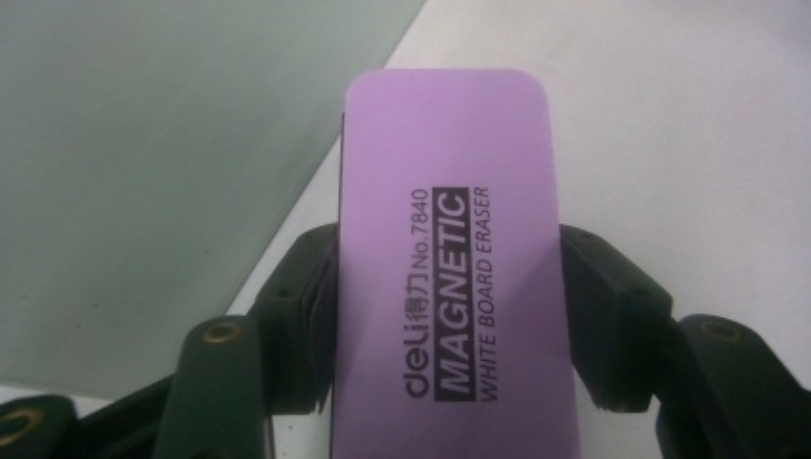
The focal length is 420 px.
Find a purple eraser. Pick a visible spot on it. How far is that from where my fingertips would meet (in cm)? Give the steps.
Where the fingertips would meet: at (441, 257), depth ~ 11.4 cm
Purple eraser: at (454, 383), depth ~ 7.6 cm
Ahead = object depth - fingertip depth = 7.6 - 11.4 = -3.8 cm
Right of the fingertips ~ -0.1 cm
Down from the fingertips ~ 2.1 cm
Distance = sqrt(ahead**2 + right**2 + down**2) = sqrt((-3.8)**2 + (-0.1)**2 + 2.1**2) = 4.3 cm
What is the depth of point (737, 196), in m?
0.144
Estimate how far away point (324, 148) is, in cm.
14.5
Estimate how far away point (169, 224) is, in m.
0.106
